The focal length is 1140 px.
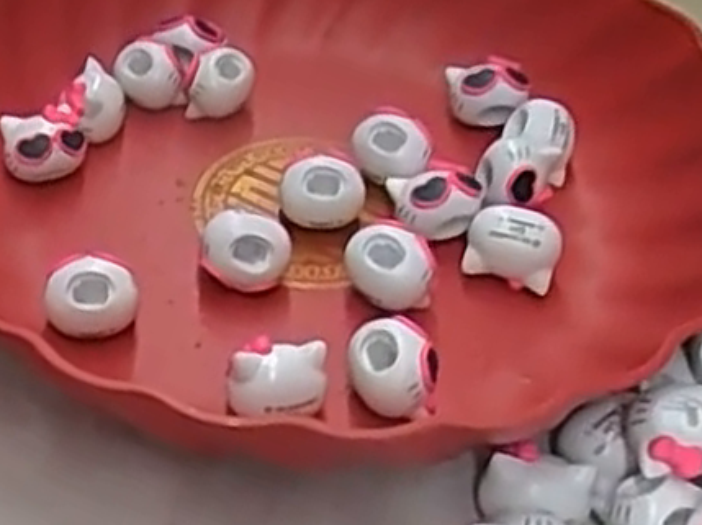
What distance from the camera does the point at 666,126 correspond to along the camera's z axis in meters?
0.374

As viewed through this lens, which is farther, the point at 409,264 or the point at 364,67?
the point at 364,67

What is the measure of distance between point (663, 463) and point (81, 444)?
0.142 metres

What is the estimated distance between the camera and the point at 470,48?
16.20 inches

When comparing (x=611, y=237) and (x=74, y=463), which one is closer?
(x=74, y=463)

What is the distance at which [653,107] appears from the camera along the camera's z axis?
0.382m

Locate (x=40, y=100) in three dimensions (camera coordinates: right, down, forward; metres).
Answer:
(-0.100, -0.053, 0.358)

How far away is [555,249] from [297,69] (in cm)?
13.9

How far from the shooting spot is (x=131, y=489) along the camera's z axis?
284 mm

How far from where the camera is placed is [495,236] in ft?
1.111

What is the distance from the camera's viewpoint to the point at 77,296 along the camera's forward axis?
30.4cm

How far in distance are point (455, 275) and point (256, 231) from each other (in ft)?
0.201

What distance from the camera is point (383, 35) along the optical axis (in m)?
0.421

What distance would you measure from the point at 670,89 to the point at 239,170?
0.452ft

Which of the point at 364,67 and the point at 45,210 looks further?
the point at 364,67

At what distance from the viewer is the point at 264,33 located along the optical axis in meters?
0.420

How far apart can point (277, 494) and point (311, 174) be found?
99mm

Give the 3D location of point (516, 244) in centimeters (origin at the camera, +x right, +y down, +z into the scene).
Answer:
(4.6, -0.5, 33.7)

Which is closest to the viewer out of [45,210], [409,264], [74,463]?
[74,463]

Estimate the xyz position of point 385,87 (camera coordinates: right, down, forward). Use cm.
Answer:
(1.2, -6.4, 42.1)

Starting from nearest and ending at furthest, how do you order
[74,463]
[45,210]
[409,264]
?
1. [74,463]
2. [409,264]
3. [45,210]

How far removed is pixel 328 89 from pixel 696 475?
212 mm

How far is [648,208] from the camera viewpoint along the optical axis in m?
0.364
